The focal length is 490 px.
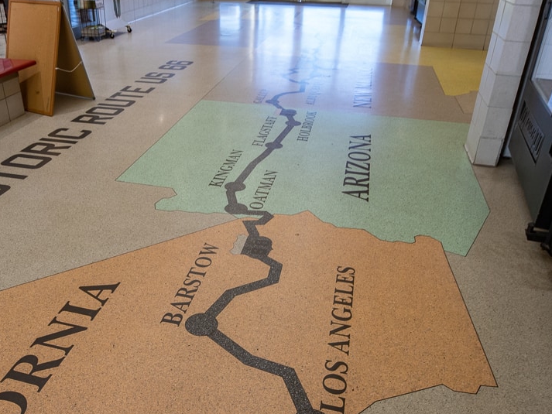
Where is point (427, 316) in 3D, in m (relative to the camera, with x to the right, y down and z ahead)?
(0.64, 0.47, 2.17)

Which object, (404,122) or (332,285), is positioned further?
(404,122)

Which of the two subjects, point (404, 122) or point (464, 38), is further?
point (464, 38)

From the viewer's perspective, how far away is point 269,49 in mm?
6753

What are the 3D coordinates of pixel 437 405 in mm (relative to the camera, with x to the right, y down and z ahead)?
(551, 690, 1775)

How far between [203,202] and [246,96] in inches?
87.7

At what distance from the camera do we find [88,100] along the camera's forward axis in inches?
182

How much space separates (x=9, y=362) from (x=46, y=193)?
142cm

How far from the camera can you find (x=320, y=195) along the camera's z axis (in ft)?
10.2

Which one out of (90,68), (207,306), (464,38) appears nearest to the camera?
(207,306)

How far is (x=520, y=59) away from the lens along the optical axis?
3.31 meters

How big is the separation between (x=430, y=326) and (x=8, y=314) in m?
1.79

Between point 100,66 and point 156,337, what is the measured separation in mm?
4828

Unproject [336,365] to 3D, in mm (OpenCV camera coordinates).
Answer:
(218, 599, 1882)

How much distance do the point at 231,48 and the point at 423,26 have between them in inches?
120

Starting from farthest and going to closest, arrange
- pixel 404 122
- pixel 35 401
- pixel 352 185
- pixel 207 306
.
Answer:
pixel 404 122 > pixel 352 185 > pixel 207 306 > pixel 35 401

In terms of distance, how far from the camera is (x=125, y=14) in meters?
8.33

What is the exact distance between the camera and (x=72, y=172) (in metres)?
3.23

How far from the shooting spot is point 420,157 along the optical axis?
371cm

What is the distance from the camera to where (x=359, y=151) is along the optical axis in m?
3.76

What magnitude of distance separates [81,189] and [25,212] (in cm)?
39

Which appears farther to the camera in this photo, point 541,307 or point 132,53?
point 132,53

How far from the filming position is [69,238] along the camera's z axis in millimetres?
2521
